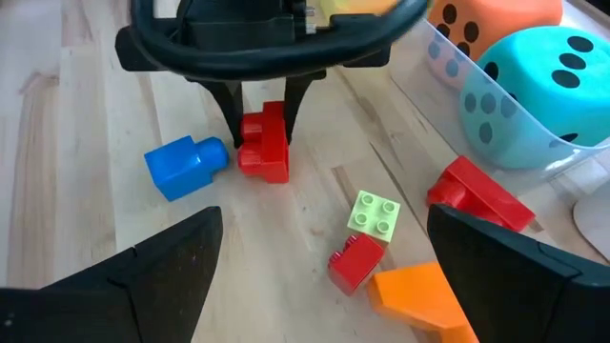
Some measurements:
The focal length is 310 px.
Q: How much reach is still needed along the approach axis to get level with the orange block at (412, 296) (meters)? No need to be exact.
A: Close to 0.05 m.
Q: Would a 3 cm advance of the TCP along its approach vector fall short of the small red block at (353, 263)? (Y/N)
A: Y.
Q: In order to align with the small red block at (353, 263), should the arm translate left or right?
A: Going by the photo, right.
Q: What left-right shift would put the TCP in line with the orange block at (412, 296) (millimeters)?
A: Just about 53 mm right.
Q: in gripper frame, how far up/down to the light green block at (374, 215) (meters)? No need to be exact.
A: It's 0.05 m down.
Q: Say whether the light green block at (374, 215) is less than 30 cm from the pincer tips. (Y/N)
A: Y.
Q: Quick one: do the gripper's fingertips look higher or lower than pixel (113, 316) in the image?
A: The gripper's fingertips are higher in the image.
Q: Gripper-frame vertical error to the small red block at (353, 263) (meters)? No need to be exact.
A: Move the gripper 0.07 m down.
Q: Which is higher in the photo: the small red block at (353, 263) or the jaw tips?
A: The jaw tips are higher in the photo.
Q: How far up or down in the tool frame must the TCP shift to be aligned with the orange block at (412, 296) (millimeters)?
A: It's 80 mm down.
